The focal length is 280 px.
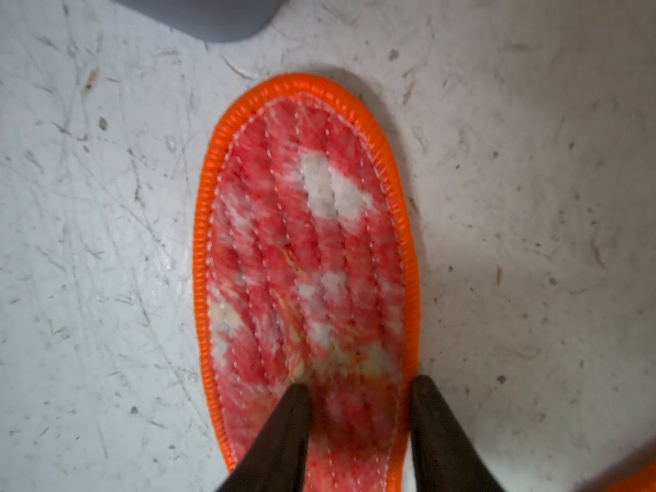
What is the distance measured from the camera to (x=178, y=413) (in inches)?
4.50

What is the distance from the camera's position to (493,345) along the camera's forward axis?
0.088 m

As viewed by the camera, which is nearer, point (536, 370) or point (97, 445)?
point (536, 370)

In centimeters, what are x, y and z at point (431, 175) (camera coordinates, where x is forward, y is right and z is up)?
(8.2, 3.2, 2.0)

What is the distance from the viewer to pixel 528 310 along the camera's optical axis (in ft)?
0.277

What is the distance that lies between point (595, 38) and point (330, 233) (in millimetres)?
90

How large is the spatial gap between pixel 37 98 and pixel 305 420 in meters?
0.129

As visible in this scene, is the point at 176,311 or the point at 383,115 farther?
the point at 176,311

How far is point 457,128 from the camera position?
0.257 ft

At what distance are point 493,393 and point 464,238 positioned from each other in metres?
0.053

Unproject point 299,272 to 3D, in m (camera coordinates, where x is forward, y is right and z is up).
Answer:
(0.087, -0.008, -0.008)

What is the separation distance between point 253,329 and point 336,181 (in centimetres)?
5.3

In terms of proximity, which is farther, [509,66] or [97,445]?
[97,445]

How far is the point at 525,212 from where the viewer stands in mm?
79

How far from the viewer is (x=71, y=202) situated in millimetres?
104

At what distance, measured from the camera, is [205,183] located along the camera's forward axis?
0.087 metres

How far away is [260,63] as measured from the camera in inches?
3.32

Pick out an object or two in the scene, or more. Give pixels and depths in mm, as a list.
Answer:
- red-white mottled insole (304, 256): 86 mm
